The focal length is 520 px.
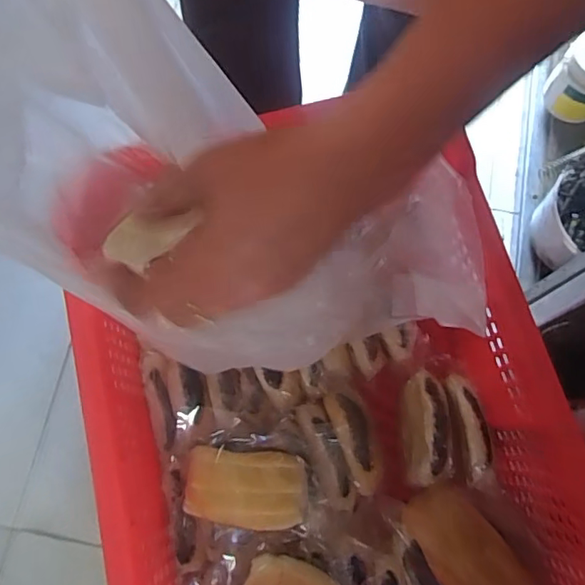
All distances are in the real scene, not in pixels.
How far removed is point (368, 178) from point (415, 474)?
36.2 cm

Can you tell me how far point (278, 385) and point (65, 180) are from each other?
264mm

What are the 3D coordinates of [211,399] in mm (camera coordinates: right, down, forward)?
(-80, 106, 516)

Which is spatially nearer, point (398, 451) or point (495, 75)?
point (495, 75)

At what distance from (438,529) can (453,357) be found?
0.165 metres

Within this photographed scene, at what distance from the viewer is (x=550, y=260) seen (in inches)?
28.78

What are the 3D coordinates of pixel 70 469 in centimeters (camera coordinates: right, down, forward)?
(-32.5, 26.0, 76.6)

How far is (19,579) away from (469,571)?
599 mm

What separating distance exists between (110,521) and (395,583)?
258mm

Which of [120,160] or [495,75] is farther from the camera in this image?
[120,160]

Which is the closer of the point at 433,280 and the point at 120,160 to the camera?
the point at 120,160

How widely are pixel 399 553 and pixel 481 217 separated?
0.312 metres

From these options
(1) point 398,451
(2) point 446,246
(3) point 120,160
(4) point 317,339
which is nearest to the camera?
(4) point 317,339

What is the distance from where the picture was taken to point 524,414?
17.52 inches

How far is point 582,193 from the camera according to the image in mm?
676

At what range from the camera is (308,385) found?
52.7 centimetres

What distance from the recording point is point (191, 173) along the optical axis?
0.242 m

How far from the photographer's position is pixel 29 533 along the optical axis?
72.4 cm

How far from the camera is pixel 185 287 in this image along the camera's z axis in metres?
0.249

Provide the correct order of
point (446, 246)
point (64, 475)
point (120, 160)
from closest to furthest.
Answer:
point (120, 160) → point (446, 246) → point (64, 475)

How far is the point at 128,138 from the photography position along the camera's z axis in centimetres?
44.9

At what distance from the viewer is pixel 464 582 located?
17.13 inches

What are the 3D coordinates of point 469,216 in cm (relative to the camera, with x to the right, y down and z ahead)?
(15.5, -6.6, 45.6)
